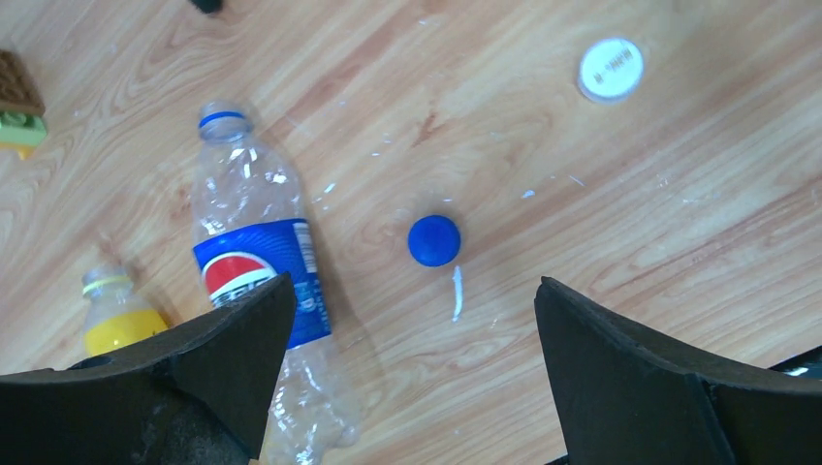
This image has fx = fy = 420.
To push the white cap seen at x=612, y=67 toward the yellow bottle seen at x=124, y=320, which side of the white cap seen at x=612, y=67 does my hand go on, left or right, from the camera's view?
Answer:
Right.
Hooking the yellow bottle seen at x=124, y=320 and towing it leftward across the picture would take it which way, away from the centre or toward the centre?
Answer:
Away from the centre.
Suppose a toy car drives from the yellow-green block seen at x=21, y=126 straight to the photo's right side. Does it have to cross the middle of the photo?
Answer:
Yes.
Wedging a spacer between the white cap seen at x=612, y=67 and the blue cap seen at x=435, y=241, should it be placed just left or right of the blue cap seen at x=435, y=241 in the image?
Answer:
Right.
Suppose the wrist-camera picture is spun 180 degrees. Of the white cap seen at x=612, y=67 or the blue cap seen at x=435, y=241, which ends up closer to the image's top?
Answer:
The blue cap.
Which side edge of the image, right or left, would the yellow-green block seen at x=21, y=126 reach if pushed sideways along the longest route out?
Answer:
Right.
